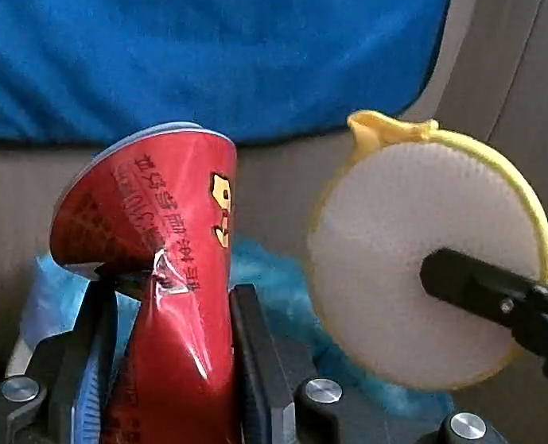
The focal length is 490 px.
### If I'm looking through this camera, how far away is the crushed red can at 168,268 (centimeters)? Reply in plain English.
Measured from the camera, the crushed red can at 168,268 is 8.5 cm away.

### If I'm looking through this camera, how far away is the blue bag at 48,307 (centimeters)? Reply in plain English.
Measured from the camera, the blue bag at 48,307 is 23.2 cm away.

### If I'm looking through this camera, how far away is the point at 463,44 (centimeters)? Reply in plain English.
Measured from the camera, the point at 463,44 is 39.1 cm away.

